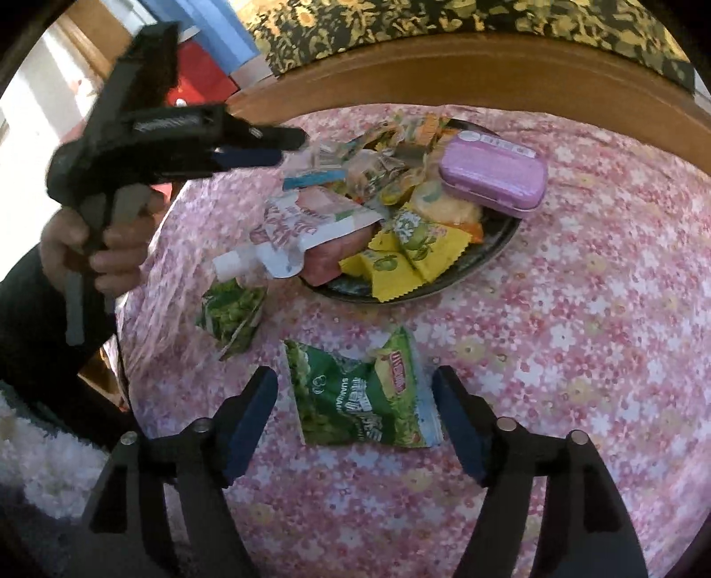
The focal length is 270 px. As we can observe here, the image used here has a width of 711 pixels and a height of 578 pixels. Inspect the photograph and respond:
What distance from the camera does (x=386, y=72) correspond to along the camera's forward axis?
18.4 centimetres

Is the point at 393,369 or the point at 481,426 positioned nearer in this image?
the point at 481,426

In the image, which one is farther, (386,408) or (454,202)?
(454,202)

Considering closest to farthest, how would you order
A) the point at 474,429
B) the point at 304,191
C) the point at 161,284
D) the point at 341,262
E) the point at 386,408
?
the point at 474,429 < the point at 386,408 < the point at 341,262 < the point at 304,191 < the point at 161,284

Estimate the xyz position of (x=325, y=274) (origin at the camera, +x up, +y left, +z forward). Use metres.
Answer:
(0.012, 0.017, 0.148)

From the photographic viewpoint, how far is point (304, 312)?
167 mm

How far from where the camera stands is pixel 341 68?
20.0cm

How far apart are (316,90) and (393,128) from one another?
133 mm

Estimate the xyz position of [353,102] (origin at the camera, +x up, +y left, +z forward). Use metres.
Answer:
(0.202, 0.004, 0.233)

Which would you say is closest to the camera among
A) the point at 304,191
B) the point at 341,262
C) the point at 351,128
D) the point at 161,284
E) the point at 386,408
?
the point at 386,408

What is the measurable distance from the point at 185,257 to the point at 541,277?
0.34m

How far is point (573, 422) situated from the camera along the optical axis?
82 millimetres

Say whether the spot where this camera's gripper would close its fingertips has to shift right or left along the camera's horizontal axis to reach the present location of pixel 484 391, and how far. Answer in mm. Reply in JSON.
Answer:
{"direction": "right", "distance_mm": 55}

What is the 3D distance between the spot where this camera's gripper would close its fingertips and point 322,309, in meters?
0.05

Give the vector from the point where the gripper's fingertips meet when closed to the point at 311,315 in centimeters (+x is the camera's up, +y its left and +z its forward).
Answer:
(2.5, 2.9, 3.5)

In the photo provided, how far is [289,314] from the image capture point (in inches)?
6.77

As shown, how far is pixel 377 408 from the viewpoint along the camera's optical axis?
0.335 ft

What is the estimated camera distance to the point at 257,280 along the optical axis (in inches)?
7.90

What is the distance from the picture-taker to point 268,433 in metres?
0.14

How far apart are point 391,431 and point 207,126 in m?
0.16

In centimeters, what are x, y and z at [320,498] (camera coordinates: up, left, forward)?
(-10.3, 1.9, 11.2)

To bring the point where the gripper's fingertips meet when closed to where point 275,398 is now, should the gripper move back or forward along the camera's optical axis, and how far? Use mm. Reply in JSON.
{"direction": "back", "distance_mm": 19}

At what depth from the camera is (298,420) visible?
5.42 inches

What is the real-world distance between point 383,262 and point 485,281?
0.05 meters

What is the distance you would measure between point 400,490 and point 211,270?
0.24 metres
